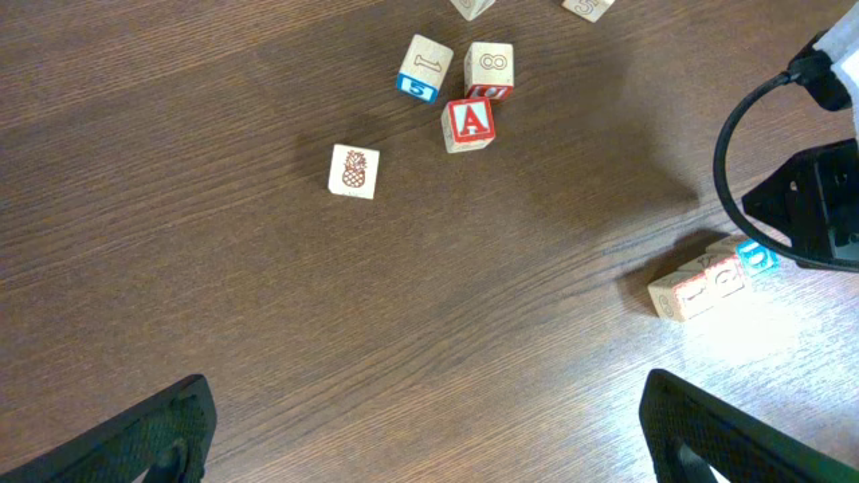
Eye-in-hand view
**are your jaws left of the blue-printed block seen at (x=410, y=85)?**
nope

**Looking through the camera, how would the cube seen at (x=427, y=59) have to move, left/right, up/down and forward/back, to end up at the blue-printed block seen at (x=410, y=85)?**
left 1.3 cm, down 1.4 cm and forward 1.1 cm

